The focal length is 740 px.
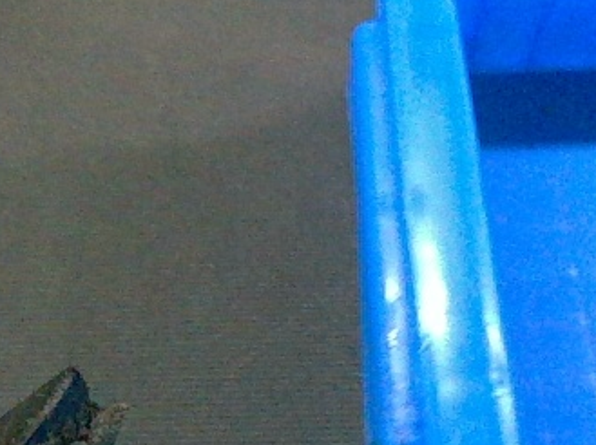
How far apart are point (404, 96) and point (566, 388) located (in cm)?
17.7

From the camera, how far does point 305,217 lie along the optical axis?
328 millimetres

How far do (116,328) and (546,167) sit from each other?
196 millimetres

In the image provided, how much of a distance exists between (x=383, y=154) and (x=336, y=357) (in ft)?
0.562

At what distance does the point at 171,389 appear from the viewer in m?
0.290

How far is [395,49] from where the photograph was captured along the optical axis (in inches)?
5.71

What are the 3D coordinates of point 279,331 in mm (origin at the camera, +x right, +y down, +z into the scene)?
(-7, 45, 299)

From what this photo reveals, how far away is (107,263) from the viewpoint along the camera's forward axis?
324 millimetres

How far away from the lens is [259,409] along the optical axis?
282 mm

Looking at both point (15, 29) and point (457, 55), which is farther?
point (15, 29)

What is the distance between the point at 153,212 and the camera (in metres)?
0.336

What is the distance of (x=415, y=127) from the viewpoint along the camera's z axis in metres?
0.138

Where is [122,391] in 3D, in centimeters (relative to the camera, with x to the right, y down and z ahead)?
(-6.9, 6.7, 29.1)

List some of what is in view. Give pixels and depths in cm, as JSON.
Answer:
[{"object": "dark floor mat", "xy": [22, 151], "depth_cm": 36.1}]

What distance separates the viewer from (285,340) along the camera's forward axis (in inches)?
11.67

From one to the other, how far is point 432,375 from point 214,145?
0.842 feet

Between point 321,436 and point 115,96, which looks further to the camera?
point 115,96

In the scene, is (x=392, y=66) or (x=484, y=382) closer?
(x=484, y=382)
